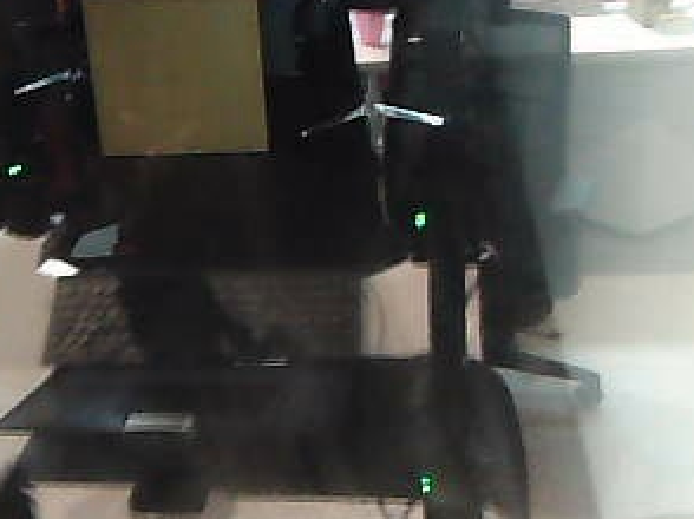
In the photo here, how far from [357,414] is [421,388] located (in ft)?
0.322

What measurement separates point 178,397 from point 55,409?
154 millimetres

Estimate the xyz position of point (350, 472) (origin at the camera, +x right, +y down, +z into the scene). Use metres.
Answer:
(0.003, 0.240, 1.228)

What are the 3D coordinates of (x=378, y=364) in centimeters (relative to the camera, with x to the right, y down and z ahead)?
(4.2, 13.9, 143.9)

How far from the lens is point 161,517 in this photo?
3.903 feet

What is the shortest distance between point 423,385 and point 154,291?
415mm

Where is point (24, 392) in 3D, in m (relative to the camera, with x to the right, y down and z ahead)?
(-0.433, 0.179, 1.436)

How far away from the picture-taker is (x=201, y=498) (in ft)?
4.011

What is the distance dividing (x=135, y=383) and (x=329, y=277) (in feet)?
1.017

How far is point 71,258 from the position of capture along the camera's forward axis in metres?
1.567

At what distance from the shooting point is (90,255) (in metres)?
1.565

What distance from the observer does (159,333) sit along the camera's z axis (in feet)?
4.884

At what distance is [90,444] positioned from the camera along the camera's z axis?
1.272 meters

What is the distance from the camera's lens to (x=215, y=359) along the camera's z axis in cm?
147.2

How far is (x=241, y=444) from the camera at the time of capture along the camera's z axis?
123.9 cm

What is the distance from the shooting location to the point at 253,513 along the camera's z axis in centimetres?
119.4
